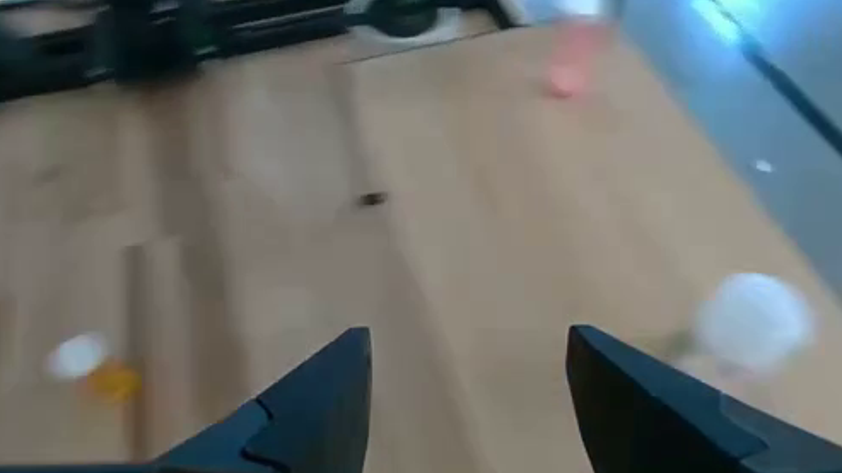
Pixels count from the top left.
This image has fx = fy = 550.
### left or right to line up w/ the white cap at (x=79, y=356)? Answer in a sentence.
Compared with the jaws, the white cap at (x=79, y=356) is off to the left.

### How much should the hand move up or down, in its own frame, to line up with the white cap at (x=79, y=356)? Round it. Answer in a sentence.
The up/down offset of the white cap at (x=79, y=356) from the tool axis, in gripper coordinates, is 0.13 metres down.

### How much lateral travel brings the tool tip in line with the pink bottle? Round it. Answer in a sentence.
Lining my fingers up with the pink bottle takes a sideways move of 0.08 metres right.

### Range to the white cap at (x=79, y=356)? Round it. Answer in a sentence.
The white cap at (x=79, y=356) is at a depth of 0.34 metres.

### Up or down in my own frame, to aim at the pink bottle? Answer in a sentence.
Seen from the hand camera, aiming at the pink bottle calls for a shift up.

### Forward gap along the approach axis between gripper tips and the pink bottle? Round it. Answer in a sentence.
Along where the gripper points, the separation between its tips and the pink bottle is 0.25 metres.

